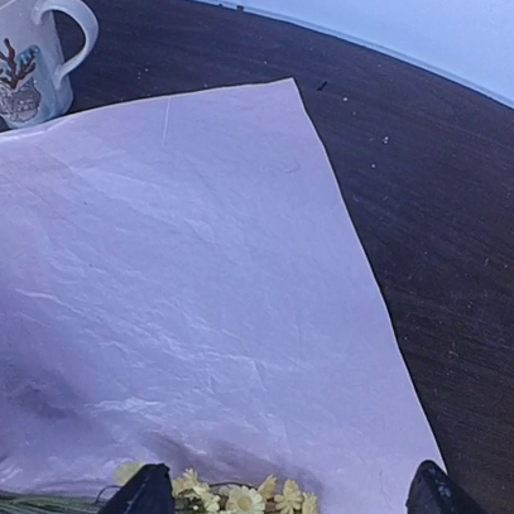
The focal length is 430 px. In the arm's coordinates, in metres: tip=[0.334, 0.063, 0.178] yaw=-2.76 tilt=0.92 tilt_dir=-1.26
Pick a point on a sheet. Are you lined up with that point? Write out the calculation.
Sheet: pixel (118, 284)
Going straight down, the gripper lands at: (267, 477)
Error right in the picture ≈ -0.104 m
Error up in the picture ≈ 0.125 m
Picture right, in the arm's axes = (cos(yaw), sin(yaw)) = (cos(-2.76), sin(-2.76)) = (-0.928, -0.372)
Picture up, in the arm's axes = (-sin(yaw), cos(yaw)) = (0.372, -0.928)
Move = error right * picture right + error up * picture up = -0.104 * (-0.928, -0.372) + 0.125 * (0.372, -0.928) = (0.143, -0.077) m
New position = tip + move = (0.334, 0.063) + (0.143, -0.077) = (0.477, -0.014) m
Distance to move = sqrt(0.143^2 + (-0.077)^2) = 0.162 m
Lined up (within 0.02 m)? 0.162 >= 0.02, so no
